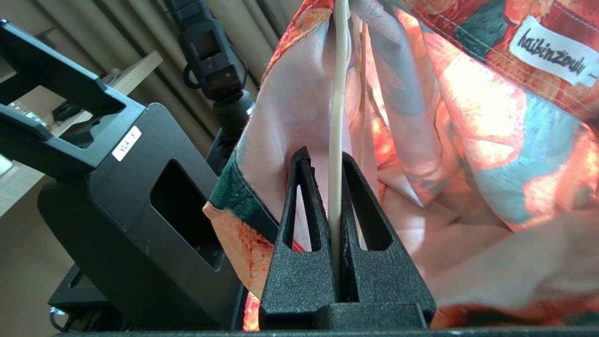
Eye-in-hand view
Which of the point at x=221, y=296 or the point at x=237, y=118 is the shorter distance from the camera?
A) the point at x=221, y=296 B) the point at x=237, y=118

A) the point at x=221, y=296

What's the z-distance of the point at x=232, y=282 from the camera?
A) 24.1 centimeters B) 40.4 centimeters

B) 40.4 centimeters

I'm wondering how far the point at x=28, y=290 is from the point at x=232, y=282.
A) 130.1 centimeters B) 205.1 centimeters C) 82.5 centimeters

A) 130.1 centimeters

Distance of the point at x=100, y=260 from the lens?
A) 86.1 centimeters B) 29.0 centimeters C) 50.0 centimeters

B) 29.0 centimeters

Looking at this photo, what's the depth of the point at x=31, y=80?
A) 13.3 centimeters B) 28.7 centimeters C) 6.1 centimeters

B) 28.7 centimeters

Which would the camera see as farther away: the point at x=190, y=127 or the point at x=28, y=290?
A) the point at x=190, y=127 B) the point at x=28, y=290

A) the point at x=190, y=127

